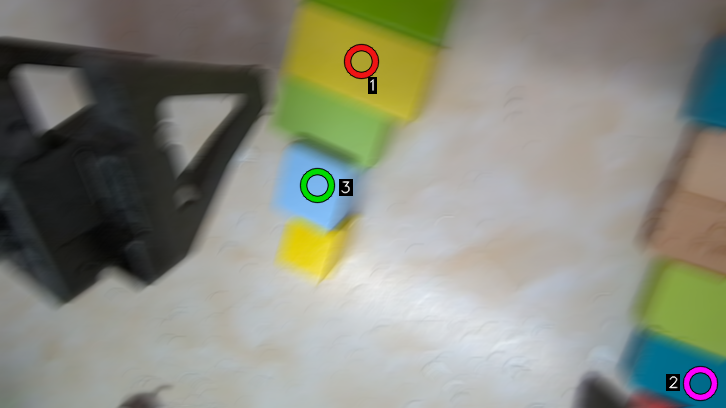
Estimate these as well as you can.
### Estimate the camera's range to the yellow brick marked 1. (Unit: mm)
That's 178 mm.

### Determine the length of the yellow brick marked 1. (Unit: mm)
Best guess, 63 mm.

